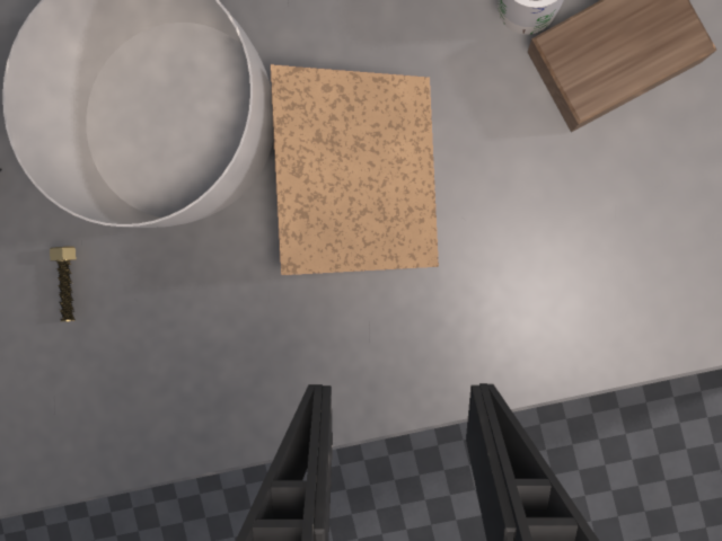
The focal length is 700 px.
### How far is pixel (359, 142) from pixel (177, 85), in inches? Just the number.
4.2

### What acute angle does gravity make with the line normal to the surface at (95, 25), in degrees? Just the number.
83

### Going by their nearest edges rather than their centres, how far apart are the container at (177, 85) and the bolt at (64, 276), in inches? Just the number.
1.3

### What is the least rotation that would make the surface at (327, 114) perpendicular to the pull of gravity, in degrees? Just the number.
33

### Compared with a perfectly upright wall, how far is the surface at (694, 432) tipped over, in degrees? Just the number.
90

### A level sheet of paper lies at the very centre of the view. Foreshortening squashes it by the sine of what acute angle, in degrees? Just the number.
82

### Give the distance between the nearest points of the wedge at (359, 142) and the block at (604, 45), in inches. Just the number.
1.9

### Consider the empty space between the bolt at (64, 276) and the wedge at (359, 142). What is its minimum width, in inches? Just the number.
4.7

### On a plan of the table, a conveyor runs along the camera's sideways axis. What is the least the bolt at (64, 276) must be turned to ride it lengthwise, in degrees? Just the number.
86

